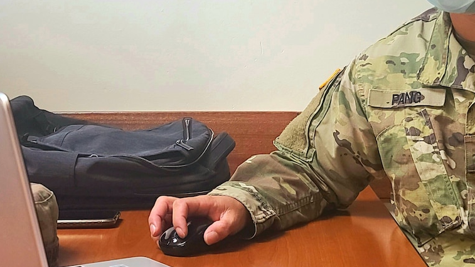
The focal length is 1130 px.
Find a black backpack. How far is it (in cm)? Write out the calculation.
Position in the image: (118, 159)
Edges: (22, 150), (228, 168)
Size in pixels = √((228 - 22)² + (168 - 150)²) = 207 px
True size ≈ 27.4 cm
Depth = focal length × true size / size in pixels = 1130 × 27.4 / 207 = 149.6 cm
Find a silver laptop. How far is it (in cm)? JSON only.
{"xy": [16, 264], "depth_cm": 88.2}
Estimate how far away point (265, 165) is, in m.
1.445
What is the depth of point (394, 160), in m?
1.401
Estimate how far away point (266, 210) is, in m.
1.342
